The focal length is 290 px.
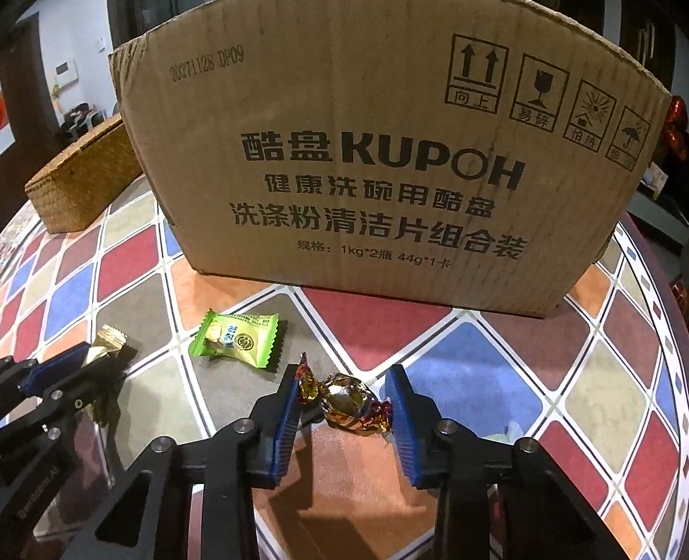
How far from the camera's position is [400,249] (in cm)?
12.4

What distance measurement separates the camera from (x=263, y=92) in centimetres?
7.8

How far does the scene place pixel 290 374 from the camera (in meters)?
0.104

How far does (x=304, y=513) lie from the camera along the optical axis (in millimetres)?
87

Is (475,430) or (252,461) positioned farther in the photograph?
(475,430)

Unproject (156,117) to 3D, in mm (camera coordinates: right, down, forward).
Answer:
(-77, -69, 85)

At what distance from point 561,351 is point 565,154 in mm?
118

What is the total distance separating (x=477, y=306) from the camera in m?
0.147

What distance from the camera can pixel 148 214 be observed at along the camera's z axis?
0.766 ft

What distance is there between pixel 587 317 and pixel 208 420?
0.786ft

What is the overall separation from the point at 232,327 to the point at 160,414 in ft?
0.207

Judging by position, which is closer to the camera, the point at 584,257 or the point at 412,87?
the point at 412,87

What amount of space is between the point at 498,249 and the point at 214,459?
0.128 metres

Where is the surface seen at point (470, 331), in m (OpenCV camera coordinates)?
(0.068, 0.027, 0.142)

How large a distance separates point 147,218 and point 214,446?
25.5 centimetres

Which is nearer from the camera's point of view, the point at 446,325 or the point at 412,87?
the point at 412,87

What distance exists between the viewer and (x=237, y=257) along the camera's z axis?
15.1 centimetres

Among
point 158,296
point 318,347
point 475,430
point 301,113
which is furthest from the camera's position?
point 158,296

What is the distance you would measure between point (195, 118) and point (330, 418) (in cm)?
13.1

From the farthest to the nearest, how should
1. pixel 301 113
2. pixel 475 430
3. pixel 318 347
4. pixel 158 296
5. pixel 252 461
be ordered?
pixel 158 296
pixel 318 347
pixel 475 430
pixel 301 113
pixel 252 461

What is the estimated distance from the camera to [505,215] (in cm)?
9.7

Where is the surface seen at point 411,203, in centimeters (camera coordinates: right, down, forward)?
(2.5, -2.9, 10.4)

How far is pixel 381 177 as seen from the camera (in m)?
0.098
